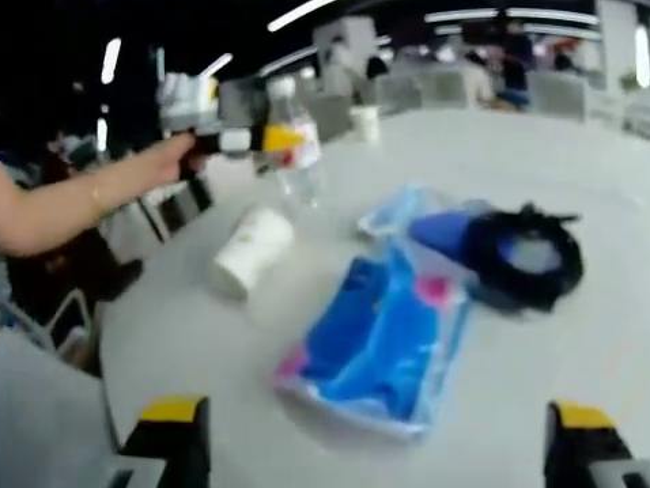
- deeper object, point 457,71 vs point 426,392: point 457,71
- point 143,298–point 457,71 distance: 221.0 cm
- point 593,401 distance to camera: 9.5 cm
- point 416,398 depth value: 13.8 cm
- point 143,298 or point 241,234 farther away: point 143,298
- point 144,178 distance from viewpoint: 29.5 cm
